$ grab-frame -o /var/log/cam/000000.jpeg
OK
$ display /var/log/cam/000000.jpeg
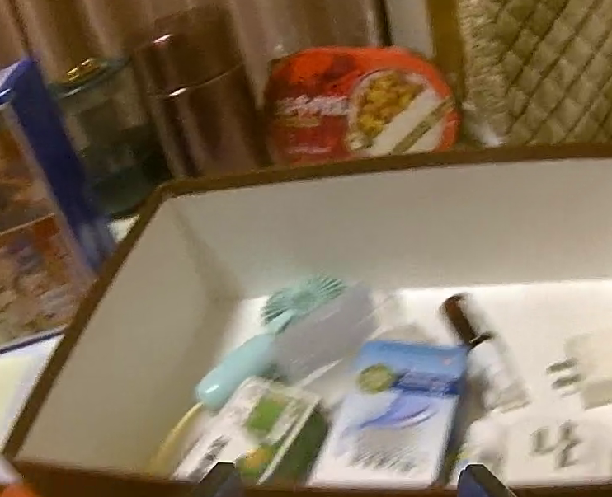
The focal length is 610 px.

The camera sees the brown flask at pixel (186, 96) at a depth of 572 mm.
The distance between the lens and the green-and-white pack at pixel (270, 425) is 354 mm.
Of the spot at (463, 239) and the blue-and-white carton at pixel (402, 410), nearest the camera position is the blue-and-white carton at pixel (402, 410).
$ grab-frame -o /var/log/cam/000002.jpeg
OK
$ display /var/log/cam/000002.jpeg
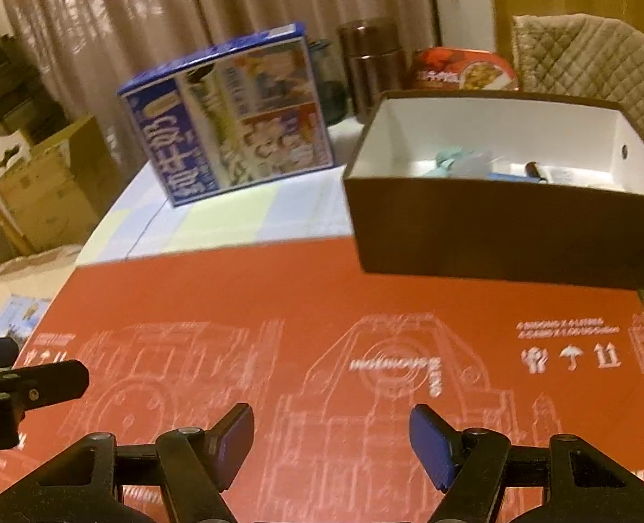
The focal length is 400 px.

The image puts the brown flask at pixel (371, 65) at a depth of 649 mm.
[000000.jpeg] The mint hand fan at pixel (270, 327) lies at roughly 421 mm from the camera.
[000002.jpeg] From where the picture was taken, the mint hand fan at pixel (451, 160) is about 510 mm away.
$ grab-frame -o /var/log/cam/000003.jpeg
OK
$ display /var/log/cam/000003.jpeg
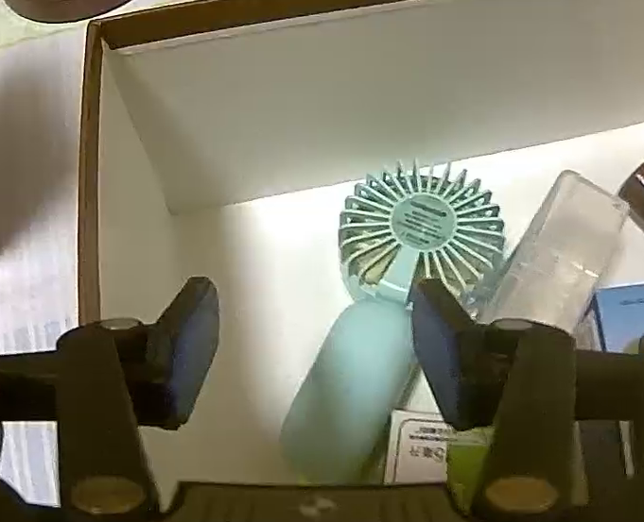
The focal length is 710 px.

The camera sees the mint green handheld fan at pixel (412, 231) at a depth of 257 mm.
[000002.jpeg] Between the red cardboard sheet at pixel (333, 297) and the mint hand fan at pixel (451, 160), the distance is 249 mm.
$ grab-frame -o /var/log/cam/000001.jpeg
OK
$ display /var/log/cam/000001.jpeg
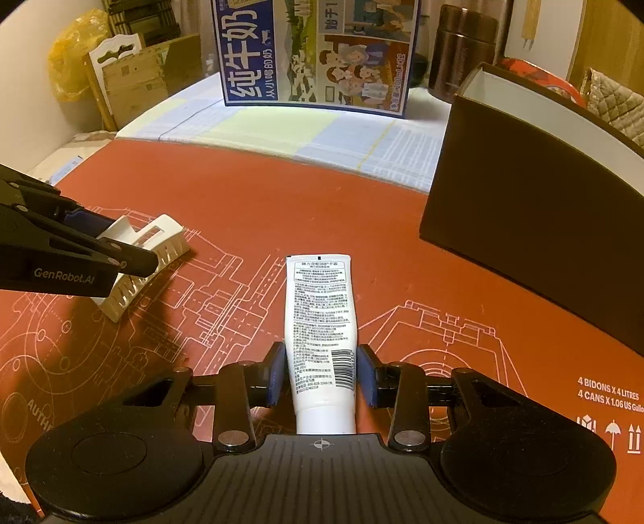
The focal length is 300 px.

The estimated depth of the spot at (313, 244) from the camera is 228 mm.
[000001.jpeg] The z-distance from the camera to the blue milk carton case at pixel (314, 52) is 319 mm.
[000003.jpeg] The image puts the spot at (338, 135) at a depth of 274 mm.
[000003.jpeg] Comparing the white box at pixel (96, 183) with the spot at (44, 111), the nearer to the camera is the white box at pixel (96, 183).
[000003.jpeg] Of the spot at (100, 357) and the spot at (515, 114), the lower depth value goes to the spot at (100, 357).
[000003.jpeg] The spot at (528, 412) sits 81 mm from the camera.
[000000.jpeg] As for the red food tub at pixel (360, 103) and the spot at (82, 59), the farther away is the spot at (82, 59).
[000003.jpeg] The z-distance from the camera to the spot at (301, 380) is 270 mm.
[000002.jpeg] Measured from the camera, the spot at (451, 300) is 387 mm away.
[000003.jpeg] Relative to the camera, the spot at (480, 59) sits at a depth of 247 mm.
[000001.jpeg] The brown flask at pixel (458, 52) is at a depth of 368 mm.
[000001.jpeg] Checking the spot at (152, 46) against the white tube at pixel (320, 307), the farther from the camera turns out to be the spot at (152, 46).
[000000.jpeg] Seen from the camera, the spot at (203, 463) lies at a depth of 341 mm.
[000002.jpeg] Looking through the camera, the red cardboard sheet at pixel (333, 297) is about 426 mm away.
